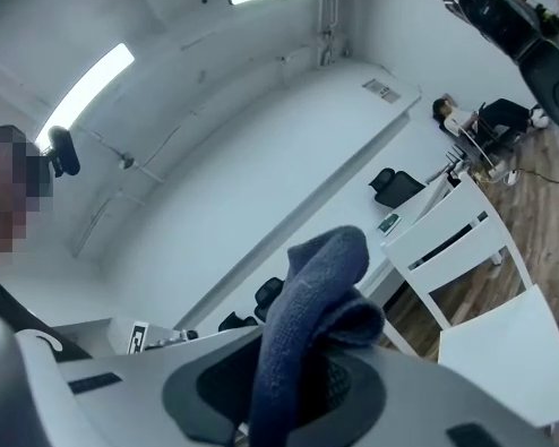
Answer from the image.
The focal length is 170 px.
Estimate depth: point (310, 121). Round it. It's 2.0 metres away.
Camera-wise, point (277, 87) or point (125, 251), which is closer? Closer: point (125, 251)
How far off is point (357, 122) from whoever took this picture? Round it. 1.9 metres.
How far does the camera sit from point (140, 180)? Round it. It's about 1.7 metres away.
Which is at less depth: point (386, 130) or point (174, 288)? Point (174, 288), it seems.
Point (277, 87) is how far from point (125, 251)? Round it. Roughly 3.1 metres in a straight line.
